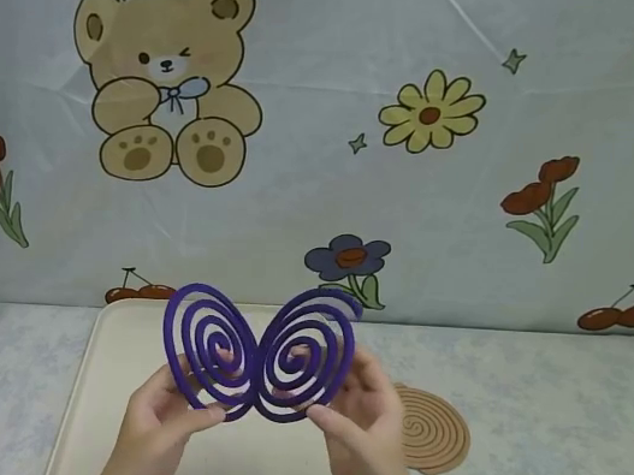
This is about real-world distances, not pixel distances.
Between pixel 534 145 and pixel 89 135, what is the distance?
17.18 inches

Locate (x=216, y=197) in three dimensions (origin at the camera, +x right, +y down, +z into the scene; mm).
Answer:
(-111, -50, 632)

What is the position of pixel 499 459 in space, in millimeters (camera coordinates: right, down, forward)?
(190, 259, 615)

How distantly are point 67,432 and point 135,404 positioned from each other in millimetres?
243

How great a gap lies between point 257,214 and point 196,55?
0.652ft

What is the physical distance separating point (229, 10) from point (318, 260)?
0.322 metres

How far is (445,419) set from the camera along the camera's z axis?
0.647 meters

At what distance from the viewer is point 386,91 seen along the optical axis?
55.8 cm

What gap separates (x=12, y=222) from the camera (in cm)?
61.7

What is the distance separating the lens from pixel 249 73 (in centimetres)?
55.7

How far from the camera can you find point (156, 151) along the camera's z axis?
59.6cm

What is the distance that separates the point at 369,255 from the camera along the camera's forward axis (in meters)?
0.693

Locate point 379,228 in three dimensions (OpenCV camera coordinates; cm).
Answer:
(6.8, -1.0, 66.6)

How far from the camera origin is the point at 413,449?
60.6cm

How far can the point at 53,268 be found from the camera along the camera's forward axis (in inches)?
26.62

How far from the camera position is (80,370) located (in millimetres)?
624
